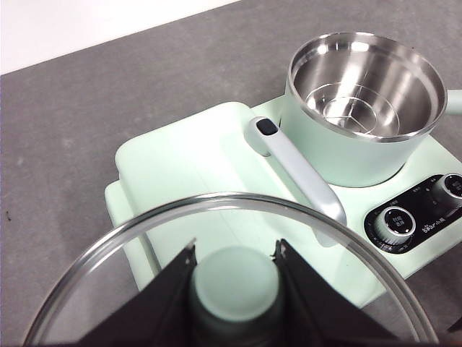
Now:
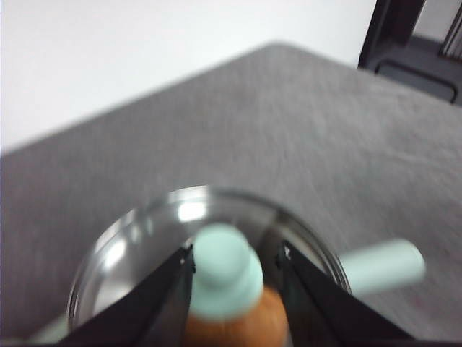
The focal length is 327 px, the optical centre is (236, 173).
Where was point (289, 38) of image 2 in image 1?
out of view
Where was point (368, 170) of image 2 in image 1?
out of view
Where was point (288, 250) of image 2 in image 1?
on the gripper
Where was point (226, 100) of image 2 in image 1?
out of view
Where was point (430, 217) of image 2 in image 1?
out of view
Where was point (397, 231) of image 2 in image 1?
out of view
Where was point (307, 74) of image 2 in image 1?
out of view
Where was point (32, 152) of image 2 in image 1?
[215, 18]
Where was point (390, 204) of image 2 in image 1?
out of view
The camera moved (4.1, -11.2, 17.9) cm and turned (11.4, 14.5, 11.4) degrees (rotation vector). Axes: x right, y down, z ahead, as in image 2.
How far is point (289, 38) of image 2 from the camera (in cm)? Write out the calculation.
Match in image 1: out of view, so can't triangulate
Depth by eye ≈ 89.1 cm
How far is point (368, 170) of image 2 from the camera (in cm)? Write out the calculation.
Match in image 1: out of view, so can't triangulate
Depth by eye ≈ 49.8 cm
